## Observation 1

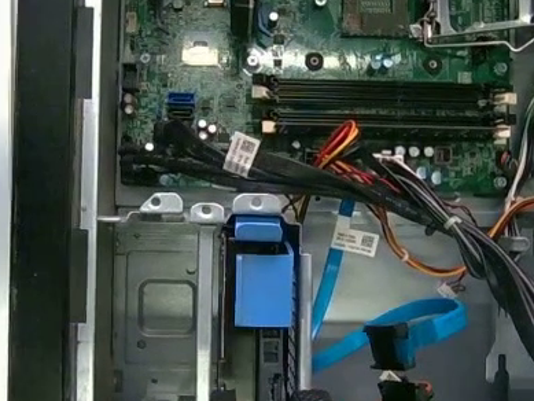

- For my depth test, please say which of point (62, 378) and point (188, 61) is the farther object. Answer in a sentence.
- Point (188, 61) is further away.
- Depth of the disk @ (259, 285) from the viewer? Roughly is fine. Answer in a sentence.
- It's 197 millimetres away.
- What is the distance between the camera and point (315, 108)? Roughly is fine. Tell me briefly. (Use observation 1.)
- Roughly 336 millimetres from the viewpoint.
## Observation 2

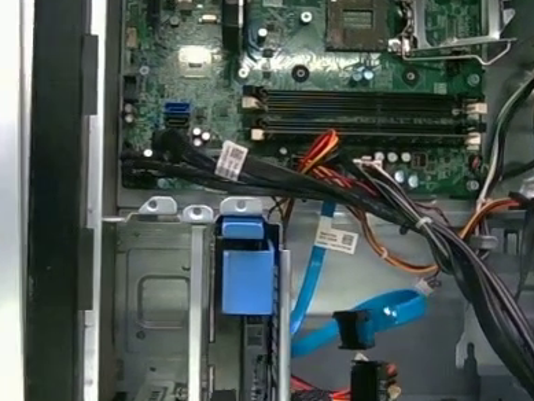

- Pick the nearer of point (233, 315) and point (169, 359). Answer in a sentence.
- Point (233, 315) sits closer.
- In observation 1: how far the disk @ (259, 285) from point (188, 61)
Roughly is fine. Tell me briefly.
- Estimated: 187 millimetres.
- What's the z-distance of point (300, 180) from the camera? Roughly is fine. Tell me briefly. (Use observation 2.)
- Somewhere near 294 millimetres.
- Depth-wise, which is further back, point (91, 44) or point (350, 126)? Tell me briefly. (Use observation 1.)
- Point (350, 126), I'd say.
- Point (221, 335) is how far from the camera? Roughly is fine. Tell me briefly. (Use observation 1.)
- Depth: 199 millimetres.
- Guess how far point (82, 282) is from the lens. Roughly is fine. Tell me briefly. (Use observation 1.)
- Estimated at 181 millimetres.
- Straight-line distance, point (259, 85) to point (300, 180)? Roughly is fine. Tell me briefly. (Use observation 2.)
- roughly 102 millimetres
